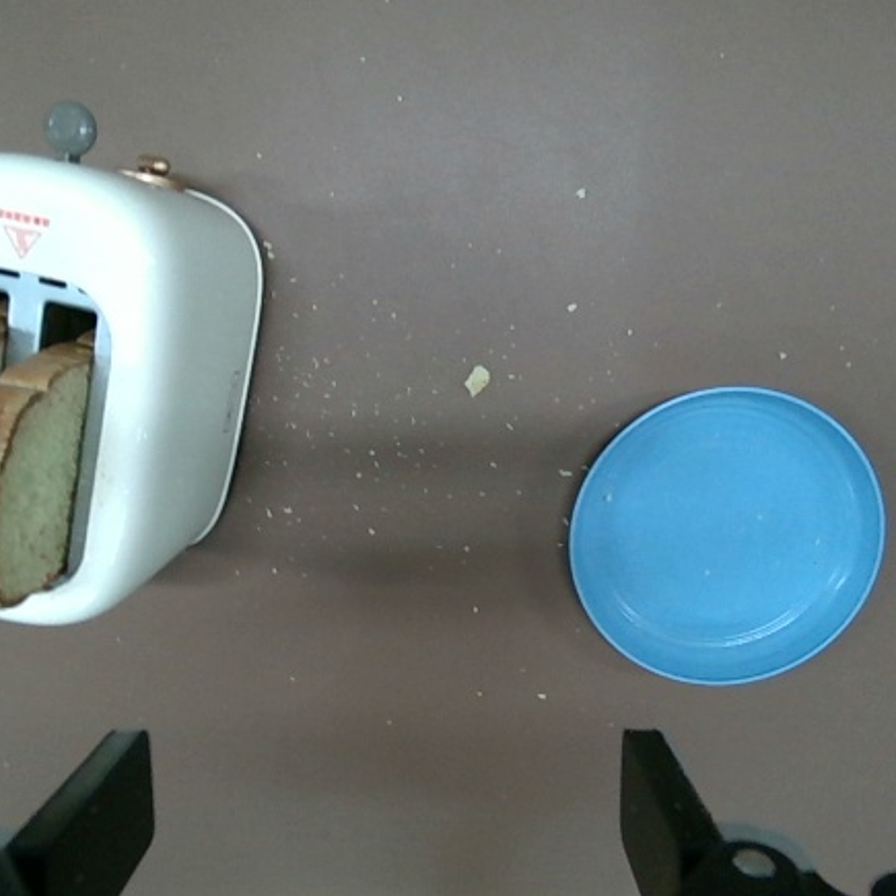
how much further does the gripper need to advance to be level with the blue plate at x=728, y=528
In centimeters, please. The blue plate at x=728, y=528: 35.5 centimeters.
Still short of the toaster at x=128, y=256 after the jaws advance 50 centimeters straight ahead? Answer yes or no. No
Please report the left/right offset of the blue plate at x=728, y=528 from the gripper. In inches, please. Just about 7.8 inches right.
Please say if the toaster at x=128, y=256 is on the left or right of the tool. Left, that's it.
